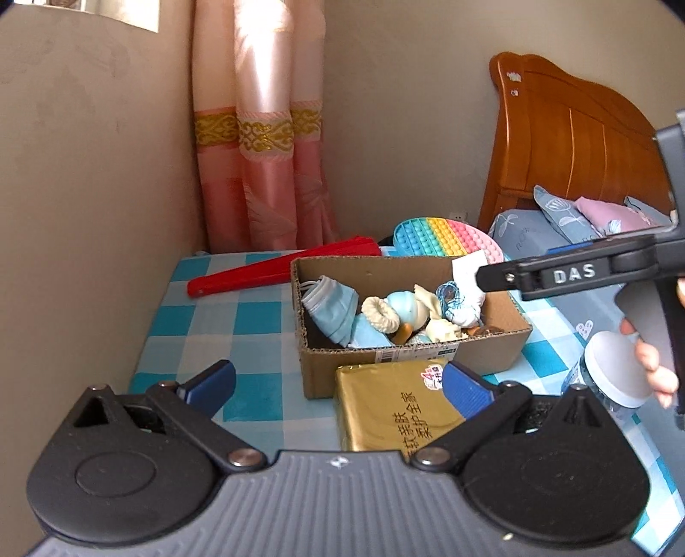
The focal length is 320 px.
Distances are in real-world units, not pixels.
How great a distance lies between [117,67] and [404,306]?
40.3 centimetres

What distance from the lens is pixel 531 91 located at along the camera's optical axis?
0.850 meters

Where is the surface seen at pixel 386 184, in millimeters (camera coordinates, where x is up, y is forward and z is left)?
(389, 1141, -179)

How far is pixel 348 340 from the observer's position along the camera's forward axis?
29.4cm

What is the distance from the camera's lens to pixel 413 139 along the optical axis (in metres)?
1.050

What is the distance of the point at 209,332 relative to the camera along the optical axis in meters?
0.346

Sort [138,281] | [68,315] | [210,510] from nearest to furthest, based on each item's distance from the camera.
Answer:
[210,510] → [68,315] → [138,281]

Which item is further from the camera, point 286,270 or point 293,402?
point 286,270

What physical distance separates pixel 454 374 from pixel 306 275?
25.0cm

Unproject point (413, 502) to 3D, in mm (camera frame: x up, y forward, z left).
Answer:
(-39, 47, -14)

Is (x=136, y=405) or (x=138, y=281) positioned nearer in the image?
(x=136, y=405)

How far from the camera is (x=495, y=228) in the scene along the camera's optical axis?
1.055 m

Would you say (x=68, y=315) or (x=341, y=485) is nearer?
(x=341, y=485)

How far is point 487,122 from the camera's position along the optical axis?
1.016m

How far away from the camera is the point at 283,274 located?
0.425 m

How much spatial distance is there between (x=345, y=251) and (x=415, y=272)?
0.406 feet

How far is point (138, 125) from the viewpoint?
0.942 ft

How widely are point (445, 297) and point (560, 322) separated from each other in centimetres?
20.3

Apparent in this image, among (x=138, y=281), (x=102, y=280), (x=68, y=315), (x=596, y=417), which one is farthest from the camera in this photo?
(x=138, y=281)

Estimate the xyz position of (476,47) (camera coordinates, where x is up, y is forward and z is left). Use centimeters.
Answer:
(88.3, 83.6, -50.4)

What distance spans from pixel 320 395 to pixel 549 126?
1.247 metres

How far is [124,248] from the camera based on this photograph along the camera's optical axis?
0.286 m

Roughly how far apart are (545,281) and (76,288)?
1.097 ft
